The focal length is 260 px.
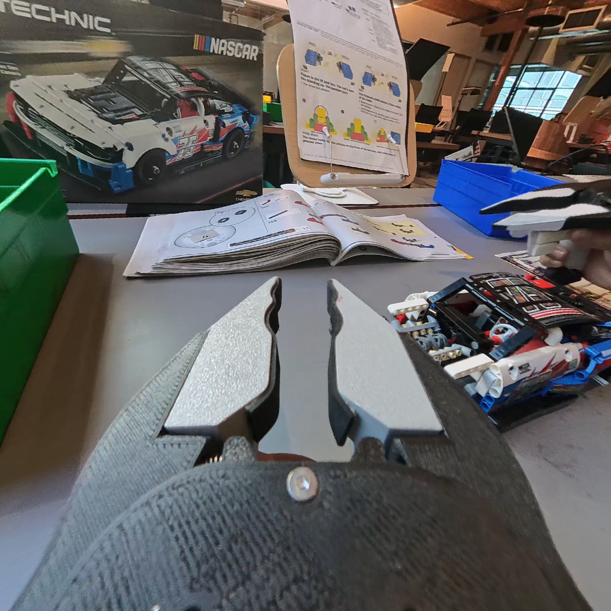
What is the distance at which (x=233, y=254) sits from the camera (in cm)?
31.9

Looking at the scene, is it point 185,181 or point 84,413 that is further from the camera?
point 185,181

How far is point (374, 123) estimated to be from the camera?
1.787ft

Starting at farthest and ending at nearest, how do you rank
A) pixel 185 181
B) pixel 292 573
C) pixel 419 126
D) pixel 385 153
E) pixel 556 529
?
pixel 419 126
pixel 385 153
pixel 185 181
pixel 556 529
pixel 292 573

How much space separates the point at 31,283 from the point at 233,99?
0.413m

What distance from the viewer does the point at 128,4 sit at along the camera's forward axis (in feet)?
1.107

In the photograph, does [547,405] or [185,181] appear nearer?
[547,405]

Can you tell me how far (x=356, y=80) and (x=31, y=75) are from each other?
1.708ft

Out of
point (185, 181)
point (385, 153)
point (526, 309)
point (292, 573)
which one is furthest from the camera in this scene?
point (385, 153)

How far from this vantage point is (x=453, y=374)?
0.582 feet

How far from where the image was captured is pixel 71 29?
33.5 cm

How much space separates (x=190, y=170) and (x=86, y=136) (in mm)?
151

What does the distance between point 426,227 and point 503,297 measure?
374 millimetres

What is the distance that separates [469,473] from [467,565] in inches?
0.71

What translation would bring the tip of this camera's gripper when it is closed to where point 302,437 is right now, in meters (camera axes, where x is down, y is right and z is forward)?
(0.106, -0.002, 0.024)

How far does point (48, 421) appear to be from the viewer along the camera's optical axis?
166 millimetres

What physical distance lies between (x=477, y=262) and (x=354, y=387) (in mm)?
467

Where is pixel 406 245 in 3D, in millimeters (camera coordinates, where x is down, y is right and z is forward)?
(-106, 178, 451)

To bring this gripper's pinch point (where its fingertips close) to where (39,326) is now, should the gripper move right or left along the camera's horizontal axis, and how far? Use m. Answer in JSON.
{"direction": "left", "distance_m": 0.217}

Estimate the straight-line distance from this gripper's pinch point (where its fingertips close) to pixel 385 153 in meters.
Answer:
0.553

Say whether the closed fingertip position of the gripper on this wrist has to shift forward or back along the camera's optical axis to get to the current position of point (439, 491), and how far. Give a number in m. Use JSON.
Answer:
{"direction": "back", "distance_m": 0.103}

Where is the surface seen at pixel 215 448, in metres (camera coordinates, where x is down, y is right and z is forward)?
(0.035, -0.022, 0.063)

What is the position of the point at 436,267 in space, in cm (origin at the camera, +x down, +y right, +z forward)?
(-6.0, 20.6, 40.3)

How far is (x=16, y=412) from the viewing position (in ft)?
0.553

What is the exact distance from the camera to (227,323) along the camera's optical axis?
9.8cm

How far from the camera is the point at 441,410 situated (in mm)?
68
